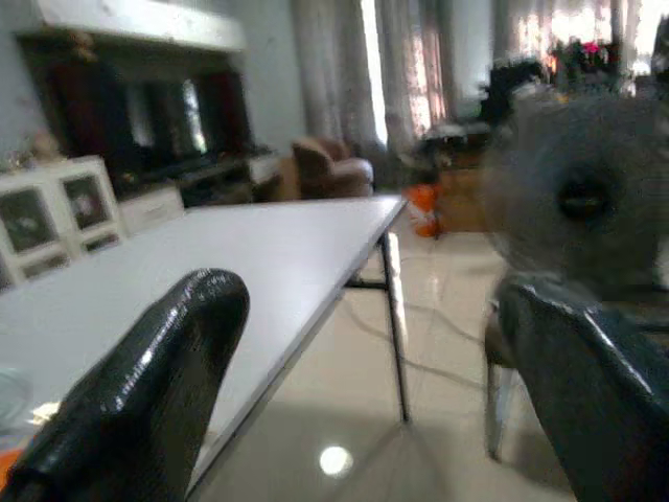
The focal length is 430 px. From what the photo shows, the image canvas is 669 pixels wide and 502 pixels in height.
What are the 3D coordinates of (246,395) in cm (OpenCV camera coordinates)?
(-9.0, 14.2, 41.9)

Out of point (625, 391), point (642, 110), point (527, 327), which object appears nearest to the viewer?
point (625, 391)

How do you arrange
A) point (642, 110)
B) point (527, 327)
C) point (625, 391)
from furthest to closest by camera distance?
1. point (642, 110)
2. point (527, 327)
3. point (625, 391)

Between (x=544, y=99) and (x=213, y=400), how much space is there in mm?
1032

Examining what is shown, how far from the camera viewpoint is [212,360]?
0.276 ft

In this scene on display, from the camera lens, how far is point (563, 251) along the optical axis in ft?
3.137

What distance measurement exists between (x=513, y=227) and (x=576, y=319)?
3.201 feet

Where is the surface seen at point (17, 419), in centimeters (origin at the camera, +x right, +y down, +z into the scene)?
(-30.3, 15.9, 40.3)

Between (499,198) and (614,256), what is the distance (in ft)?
0.904

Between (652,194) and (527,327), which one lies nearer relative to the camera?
(527,327)

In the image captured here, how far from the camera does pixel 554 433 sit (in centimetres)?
8.1

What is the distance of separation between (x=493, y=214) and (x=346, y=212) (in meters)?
0.347

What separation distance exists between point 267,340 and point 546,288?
45.8cm

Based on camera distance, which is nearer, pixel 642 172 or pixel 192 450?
pixel 192 450

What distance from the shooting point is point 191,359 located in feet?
0.243

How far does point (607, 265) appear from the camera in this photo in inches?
37.37

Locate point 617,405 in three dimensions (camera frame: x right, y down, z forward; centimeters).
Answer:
(4.2, 2.3, 6.3)

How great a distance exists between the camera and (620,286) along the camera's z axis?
962mm

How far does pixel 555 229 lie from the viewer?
916 millimetres

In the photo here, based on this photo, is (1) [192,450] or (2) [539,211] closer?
(1) [192,450]

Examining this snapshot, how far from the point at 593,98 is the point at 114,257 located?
41.06 inches

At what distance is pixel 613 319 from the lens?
0.073 metres

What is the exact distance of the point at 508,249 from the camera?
1.025m
